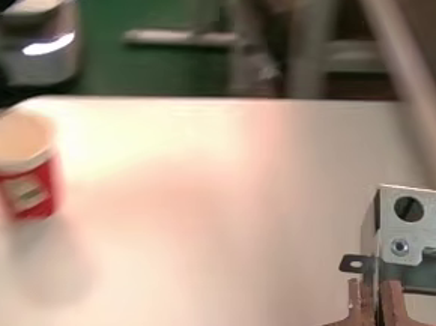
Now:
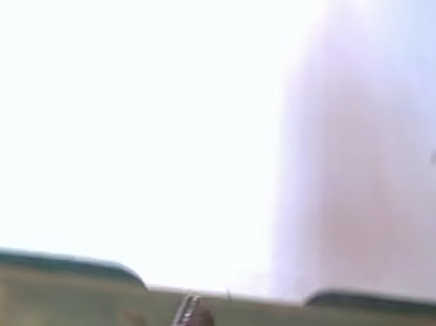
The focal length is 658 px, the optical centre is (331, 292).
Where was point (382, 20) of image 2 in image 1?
[315, 252]
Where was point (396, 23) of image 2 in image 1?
[325, 251]
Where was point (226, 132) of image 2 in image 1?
out of view
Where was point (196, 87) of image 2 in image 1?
out of view
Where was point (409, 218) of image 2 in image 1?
out of view
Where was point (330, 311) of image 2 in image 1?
out of view
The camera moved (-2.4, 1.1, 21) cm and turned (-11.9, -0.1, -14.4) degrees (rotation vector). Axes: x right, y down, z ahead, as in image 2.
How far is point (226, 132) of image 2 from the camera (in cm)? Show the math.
In image 1: out of view, so can't triangulate
Depth by eye ≈ 42.4 cm
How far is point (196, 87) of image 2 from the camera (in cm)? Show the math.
In image 1: out of view, so can't triangulate
Depth by eye ≈ 43.6 cm
